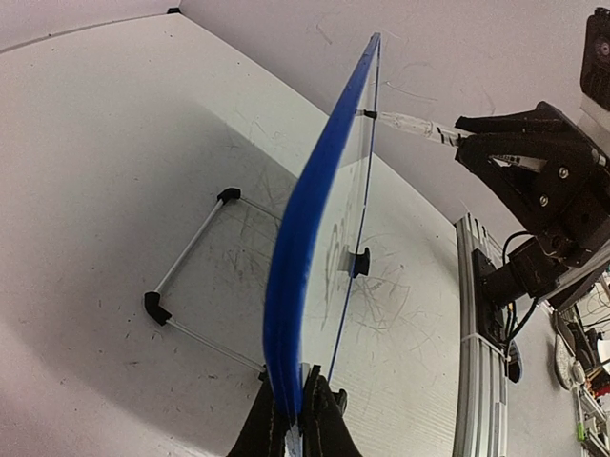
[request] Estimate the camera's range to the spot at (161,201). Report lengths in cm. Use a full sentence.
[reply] The spot at (161,201) sits 27.3cm from the camera.
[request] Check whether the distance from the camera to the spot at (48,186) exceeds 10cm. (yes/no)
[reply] yes
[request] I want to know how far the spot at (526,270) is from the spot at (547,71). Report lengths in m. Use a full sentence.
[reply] Measured in 3D, the distance from the spot at (526,270) to the spot at (547,71) is 0.347m.
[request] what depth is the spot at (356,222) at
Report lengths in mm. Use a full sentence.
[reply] The spot at (356,222) appears at a camera distance of 407mm.
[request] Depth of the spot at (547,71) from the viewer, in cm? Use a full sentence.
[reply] The z-distance from the camera to the spot at (547,71) is 40.4cm.
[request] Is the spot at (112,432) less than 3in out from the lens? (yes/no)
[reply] no
